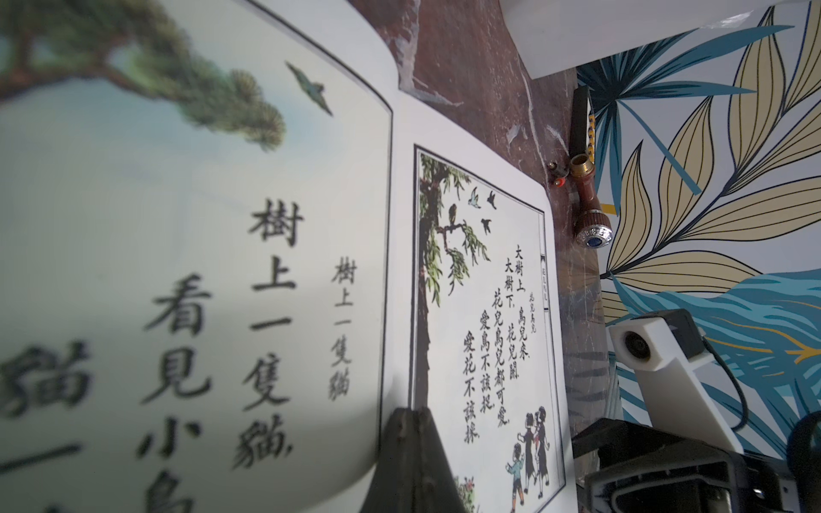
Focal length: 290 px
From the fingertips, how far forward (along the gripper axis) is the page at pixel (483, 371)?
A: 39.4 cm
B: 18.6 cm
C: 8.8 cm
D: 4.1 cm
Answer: D
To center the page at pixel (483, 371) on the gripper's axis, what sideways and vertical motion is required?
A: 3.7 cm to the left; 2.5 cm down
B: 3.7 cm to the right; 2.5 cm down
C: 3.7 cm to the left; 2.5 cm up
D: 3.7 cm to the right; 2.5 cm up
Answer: B
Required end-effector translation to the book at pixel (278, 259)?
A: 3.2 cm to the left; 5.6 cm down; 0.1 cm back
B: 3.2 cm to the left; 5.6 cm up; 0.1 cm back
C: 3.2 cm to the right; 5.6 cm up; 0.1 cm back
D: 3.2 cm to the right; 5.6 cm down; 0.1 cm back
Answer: B
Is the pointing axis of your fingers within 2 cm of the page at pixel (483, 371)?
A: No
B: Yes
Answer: A
